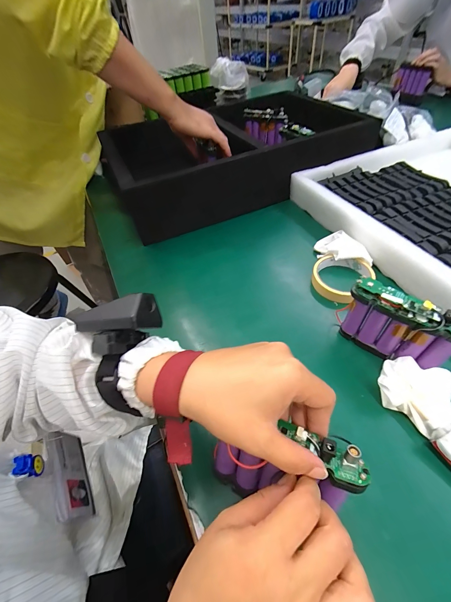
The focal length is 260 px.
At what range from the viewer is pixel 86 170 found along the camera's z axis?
0.67 metres

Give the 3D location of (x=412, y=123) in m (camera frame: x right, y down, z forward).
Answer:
(0.473, -0.448, 0.665)

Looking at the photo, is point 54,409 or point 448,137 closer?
point 54,409

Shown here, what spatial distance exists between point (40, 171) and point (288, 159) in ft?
2.02

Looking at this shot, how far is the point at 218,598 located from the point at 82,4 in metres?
0.63

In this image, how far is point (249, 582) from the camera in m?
0.14

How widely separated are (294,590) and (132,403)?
14.3 centimetres

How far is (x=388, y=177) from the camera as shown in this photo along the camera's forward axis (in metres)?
0.53

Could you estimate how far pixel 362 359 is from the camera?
334mm

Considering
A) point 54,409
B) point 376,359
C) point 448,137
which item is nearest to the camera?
point 54,409

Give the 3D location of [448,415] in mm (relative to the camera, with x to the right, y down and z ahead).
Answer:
(218, 111, 257)

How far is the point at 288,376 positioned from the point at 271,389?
0.046 ft

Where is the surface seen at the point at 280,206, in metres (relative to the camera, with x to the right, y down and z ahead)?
(0.120, -0.207, 0.579)

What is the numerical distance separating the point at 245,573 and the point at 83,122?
851 millimetres

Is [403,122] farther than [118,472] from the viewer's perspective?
Yes

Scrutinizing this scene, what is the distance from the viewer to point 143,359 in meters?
0.20

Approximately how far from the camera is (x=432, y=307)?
25.8 cm

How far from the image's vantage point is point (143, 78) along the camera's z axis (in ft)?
1.45

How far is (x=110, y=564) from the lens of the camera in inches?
11.53

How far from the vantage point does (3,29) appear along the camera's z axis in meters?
0.38

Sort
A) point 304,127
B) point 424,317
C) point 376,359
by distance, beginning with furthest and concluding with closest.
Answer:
point 304,127
point 376,359
point 424,317

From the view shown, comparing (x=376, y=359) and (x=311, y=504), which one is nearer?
(x=311, y=504)

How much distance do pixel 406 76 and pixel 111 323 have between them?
48.76 inches
